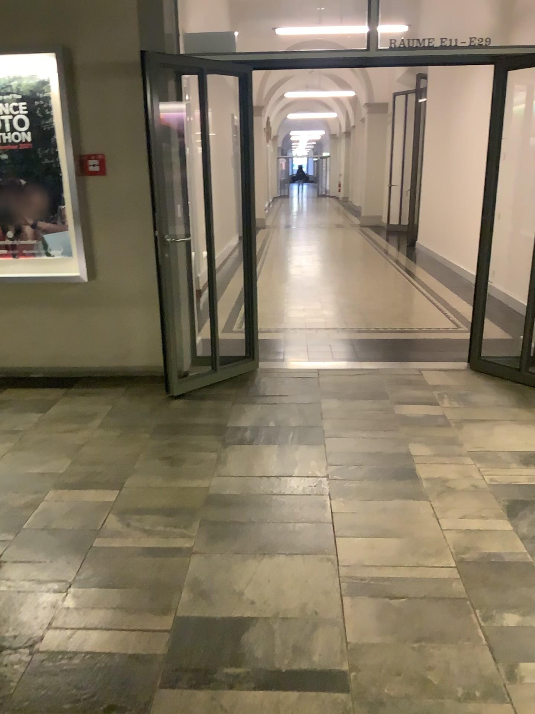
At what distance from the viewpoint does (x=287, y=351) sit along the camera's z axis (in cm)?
481

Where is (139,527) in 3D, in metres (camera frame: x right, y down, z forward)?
(-0.55, 0.77, 2.56)

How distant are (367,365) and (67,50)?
299 cm

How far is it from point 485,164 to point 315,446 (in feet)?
7.50

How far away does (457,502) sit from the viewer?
2699mm

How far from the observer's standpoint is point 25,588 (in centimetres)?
219

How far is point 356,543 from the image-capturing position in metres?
2.42

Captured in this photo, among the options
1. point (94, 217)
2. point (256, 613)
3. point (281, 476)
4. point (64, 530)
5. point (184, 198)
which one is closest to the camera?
point (256, 613)

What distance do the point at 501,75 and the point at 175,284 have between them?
2.61m

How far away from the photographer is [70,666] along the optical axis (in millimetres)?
1845

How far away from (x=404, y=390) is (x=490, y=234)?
126cm

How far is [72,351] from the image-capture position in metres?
4.43

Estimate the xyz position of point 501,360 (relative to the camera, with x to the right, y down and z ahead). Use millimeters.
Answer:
(1747, 79, 4406)

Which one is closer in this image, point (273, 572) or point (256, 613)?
point (256, 613)

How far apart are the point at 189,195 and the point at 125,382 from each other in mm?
1497

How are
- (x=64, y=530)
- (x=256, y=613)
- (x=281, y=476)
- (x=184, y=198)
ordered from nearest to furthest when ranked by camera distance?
(x=256, y=613), (x=64, y=530), (x=281, y=476), (x=184, y=198)

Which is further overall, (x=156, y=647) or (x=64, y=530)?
(x=64, y=530)

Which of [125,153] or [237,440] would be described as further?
[125,153]

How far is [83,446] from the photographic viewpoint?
3.32 metres

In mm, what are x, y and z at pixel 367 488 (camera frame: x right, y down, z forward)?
(486, 664, 2840)

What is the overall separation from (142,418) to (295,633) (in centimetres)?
199

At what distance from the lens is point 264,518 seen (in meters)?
2.61

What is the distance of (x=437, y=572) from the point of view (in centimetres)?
224
